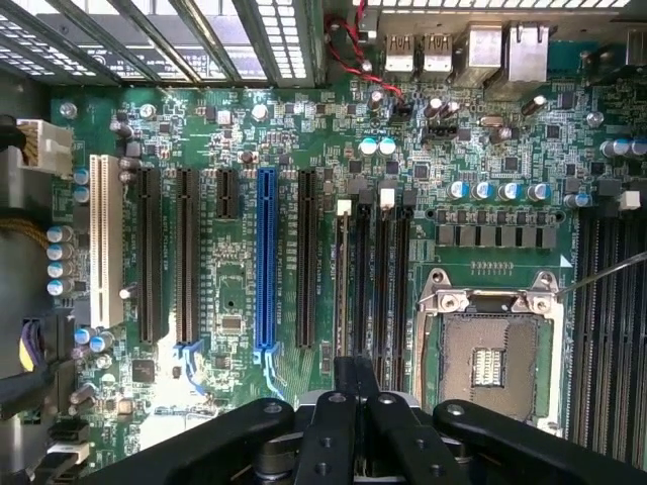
**Question:** Looking at this photo, what's the depth of the empty processor socket at <495, 354>?
**Answer:** The camera is 20.6 cm from the empty processor socket at <495, 354>.

**Question:** the camera and point <556, 351> less than 40 cm apart? Reply YES or NO.
**Answer:** YES

**Question:** Depth to point <466, 444>, please.
**Answer:** Roughly 9.6 cm.

